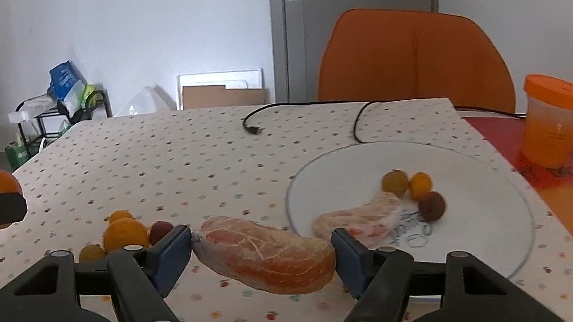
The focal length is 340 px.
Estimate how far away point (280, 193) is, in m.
0.333
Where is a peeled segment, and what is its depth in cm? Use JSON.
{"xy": [266, 258], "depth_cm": 11.8}
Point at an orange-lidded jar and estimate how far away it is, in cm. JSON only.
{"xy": [545, 111], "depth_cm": 30.9}
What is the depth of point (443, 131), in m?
0.440
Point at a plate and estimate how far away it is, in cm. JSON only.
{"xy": [487, 221], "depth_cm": 24.0}
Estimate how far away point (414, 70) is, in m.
0.712
